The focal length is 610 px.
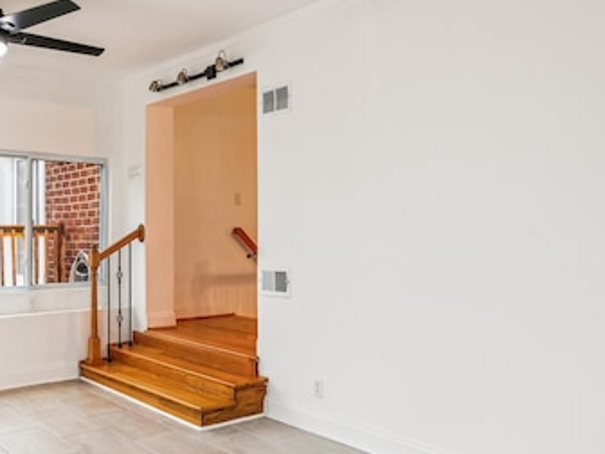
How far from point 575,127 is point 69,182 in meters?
4.60

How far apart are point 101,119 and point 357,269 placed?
133 inches

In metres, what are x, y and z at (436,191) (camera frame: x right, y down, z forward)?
(0.75, -0.19, 3.63)

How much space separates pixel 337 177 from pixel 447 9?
1170 mm

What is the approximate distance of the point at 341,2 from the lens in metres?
4.11

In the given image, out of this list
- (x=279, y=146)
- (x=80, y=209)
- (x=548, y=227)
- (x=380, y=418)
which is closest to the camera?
(x=548, y=227)

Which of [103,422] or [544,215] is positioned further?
[103,422]

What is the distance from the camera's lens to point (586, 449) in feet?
9.92

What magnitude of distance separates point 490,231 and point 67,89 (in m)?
4.23

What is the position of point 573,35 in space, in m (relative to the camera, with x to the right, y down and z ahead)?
(1.26, -0.90, 3.15)

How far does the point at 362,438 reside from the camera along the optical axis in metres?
3.92

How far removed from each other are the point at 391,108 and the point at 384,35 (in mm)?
462

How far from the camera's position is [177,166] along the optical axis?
6.43 meters

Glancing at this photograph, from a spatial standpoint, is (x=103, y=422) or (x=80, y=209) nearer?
(x=103, y=422)

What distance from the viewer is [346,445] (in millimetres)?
3979

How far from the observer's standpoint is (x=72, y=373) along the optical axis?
549cm

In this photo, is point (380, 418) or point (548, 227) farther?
point (380, 418)

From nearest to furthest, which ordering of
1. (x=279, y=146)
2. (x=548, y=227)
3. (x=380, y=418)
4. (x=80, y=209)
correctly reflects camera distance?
(x=548, y=227)
(x=380, y=418)
(x=279, y=146)
(x=80, y=209)

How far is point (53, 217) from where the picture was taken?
19.1 ft

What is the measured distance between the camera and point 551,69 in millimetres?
3219

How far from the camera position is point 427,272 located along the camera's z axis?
3.65 m

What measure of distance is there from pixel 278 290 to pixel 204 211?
237cm

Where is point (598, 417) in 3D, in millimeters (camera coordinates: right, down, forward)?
(1355, 888, 2997)
